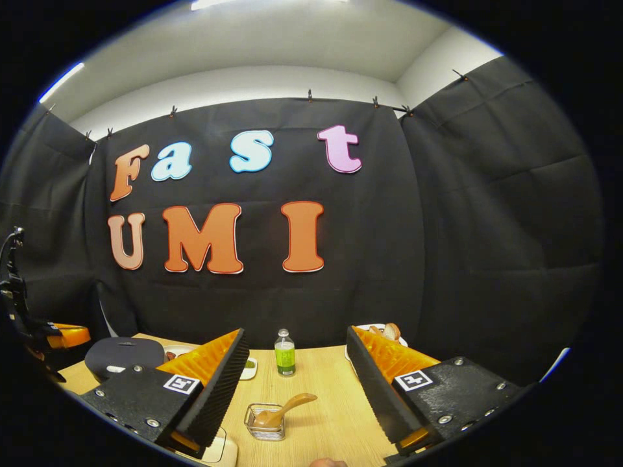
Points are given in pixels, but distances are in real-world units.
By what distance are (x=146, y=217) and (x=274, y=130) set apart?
0.74m

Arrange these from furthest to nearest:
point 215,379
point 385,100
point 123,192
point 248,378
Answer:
point 385,100, point 123,192, point 248,378, point 215,379

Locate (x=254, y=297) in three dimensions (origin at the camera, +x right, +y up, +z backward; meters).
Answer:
(-0.225, -0.291, -0.774)

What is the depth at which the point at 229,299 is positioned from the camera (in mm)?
761

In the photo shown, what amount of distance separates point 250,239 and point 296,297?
0.32 meters

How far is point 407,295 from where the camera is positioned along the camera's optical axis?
82.9 centimetres

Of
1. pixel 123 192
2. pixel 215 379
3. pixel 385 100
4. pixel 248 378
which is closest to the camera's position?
pixel 215 379

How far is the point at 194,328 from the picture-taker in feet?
2.41

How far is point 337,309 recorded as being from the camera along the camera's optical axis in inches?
31.96

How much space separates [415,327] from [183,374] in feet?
3.40

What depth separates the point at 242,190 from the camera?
2.594 feet

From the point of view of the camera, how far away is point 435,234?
2.635 feet

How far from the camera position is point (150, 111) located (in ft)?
2.51

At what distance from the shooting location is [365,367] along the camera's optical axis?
0.09 m

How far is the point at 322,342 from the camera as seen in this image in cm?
79.6

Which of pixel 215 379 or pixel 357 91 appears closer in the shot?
pixel 215 379

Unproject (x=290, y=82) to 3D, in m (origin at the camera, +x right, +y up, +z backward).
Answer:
(-0.103, 1.044, -0.941)

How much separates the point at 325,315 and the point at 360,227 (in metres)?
0.44

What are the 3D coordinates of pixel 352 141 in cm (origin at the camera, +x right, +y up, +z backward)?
(19.7, 48.2, -86.6)

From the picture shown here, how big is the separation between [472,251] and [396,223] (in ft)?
1.19

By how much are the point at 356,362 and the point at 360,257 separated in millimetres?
742

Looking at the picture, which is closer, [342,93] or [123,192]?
[123,192]

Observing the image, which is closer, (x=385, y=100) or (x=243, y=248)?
(x=243, y=248)
